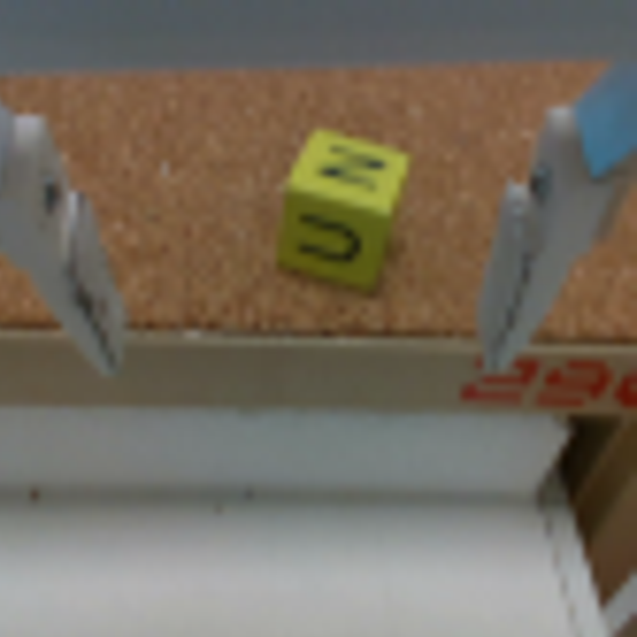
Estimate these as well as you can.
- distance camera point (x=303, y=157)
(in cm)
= 26.6
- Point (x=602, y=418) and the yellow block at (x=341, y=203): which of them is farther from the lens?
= point (x=602, y=418)
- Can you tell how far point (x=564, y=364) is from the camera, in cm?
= 28.2
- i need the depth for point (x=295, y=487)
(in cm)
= 34.9
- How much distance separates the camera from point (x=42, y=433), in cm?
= 31.4
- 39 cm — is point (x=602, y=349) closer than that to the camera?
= yes
